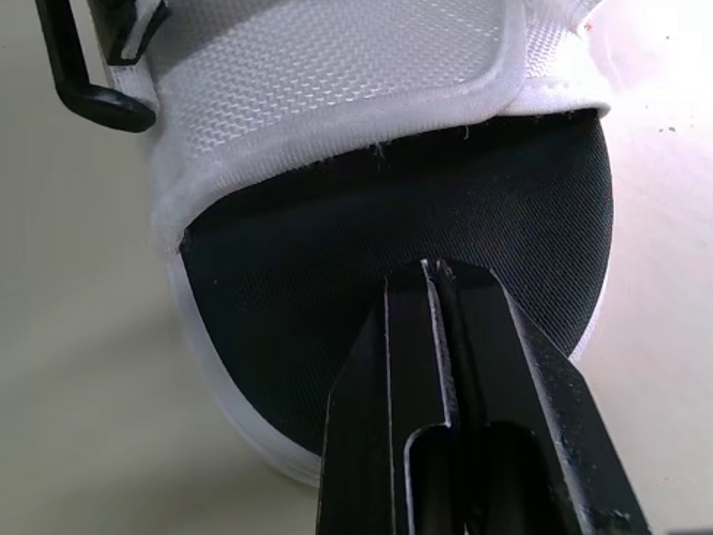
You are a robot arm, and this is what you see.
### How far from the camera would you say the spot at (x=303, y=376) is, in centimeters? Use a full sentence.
The spot at (x=303, y=376) has a depth from the camera of 10.1 cm.

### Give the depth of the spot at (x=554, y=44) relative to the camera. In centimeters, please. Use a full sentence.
Relative to the camera, the spot at (x=554, y=44) sits at a depth of 10.8 cm.

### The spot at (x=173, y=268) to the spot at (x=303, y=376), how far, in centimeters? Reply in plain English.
Straight-line distance, the spot at (x=173, y=268) to the spot at (x=303, y=376): 3.3 cm.

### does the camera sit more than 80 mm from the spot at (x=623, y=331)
yes

